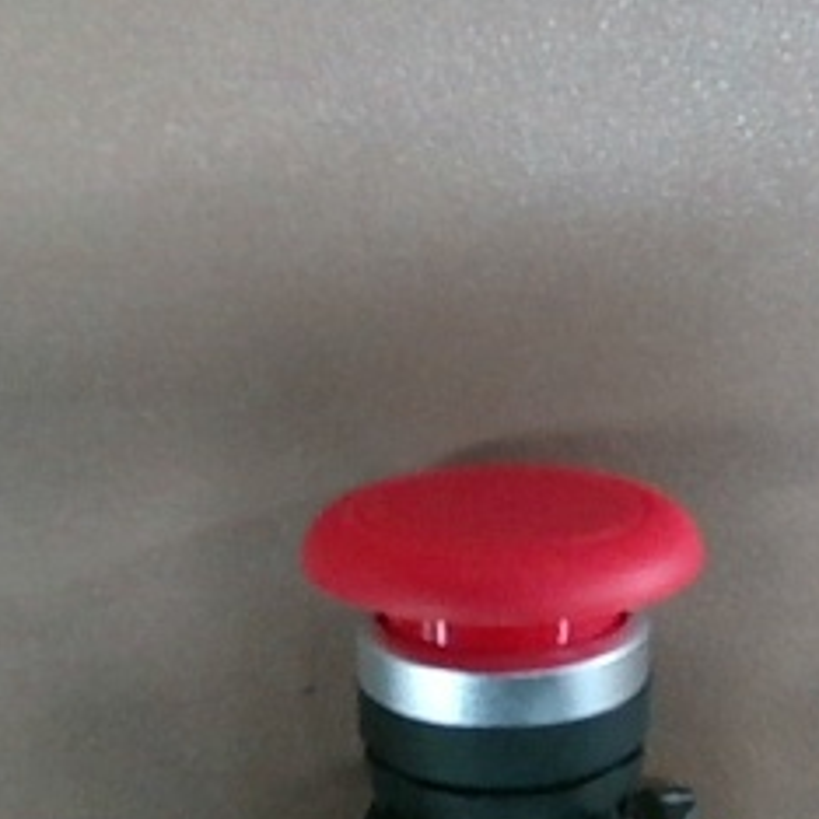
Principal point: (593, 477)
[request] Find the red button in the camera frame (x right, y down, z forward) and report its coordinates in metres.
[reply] -0.008, 0.008, 0.127
